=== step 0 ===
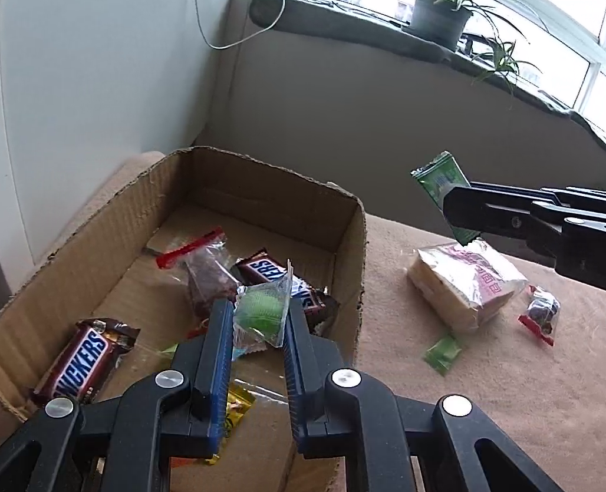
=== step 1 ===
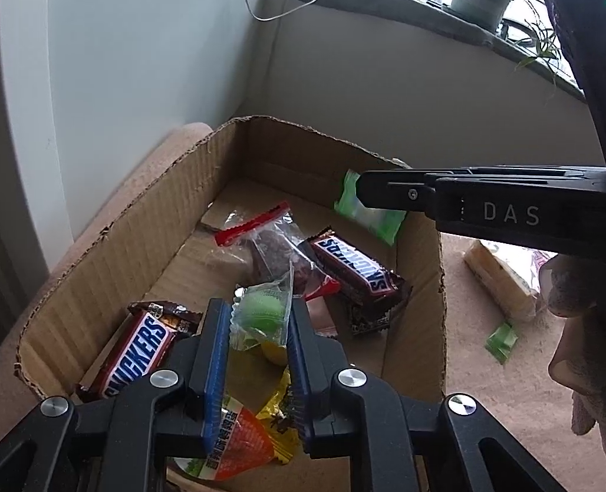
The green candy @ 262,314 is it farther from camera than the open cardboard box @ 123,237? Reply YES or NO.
NO

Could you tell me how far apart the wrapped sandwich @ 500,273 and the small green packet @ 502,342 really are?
roughly 6.1 cm

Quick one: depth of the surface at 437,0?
roughly 115.2 cm

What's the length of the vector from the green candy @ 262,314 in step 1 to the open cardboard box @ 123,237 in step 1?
roughly 10.1 cm

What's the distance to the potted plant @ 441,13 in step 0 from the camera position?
roughly 64.8 cm

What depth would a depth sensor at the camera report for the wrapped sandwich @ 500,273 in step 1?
roughly 28.5 cm

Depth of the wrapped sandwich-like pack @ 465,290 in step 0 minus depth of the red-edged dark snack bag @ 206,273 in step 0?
roughly 6.5 cm

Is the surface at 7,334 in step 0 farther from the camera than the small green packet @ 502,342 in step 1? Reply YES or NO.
NO

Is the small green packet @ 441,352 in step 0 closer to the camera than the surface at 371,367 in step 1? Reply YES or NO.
NO

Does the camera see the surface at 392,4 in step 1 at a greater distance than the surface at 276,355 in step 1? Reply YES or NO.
YES

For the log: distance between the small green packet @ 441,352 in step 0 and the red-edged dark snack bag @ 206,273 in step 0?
roughly 20.2 cm

